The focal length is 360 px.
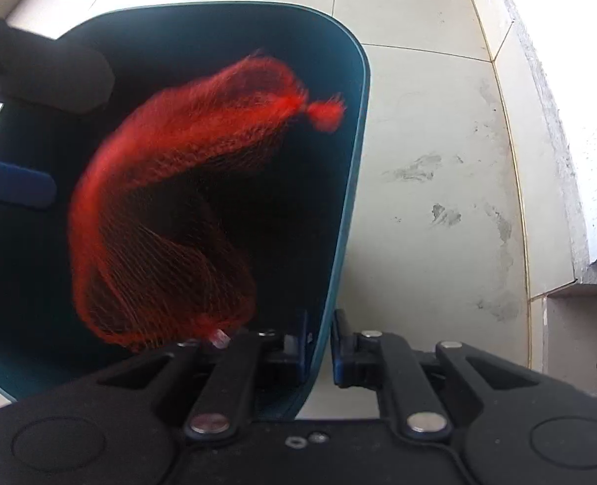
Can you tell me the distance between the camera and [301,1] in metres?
0.569

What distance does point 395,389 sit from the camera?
68mm

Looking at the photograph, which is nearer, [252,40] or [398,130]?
[252,40]

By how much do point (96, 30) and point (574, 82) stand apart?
0.462 meters

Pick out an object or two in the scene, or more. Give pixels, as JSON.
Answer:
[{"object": "red mesh net bag", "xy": [164, 210]}, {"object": "teal bin", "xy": [353, 170]}]

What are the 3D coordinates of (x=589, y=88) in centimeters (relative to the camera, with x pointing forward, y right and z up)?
(27.7, 31.2, 16.3)

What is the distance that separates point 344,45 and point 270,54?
42 millimetres

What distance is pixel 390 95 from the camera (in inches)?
19.05

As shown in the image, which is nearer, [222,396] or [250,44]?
[222,396]

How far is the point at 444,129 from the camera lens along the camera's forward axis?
462 mm

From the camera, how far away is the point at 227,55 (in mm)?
175

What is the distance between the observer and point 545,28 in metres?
0.347

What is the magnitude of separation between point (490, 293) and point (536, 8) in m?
0.408

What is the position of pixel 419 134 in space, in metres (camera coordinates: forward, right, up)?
(0.461, 0.162, 0.145)

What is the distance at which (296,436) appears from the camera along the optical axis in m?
0.056

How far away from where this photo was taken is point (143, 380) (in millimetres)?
72

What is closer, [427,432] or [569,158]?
[427,432]

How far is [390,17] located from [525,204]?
0.397 metres
